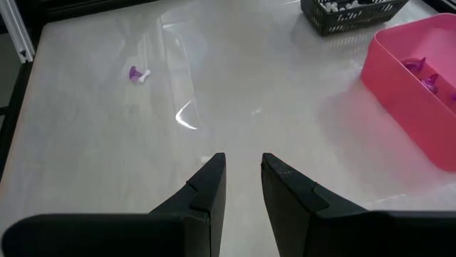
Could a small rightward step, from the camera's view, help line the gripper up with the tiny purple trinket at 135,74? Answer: no
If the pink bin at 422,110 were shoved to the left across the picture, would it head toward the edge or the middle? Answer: the middle
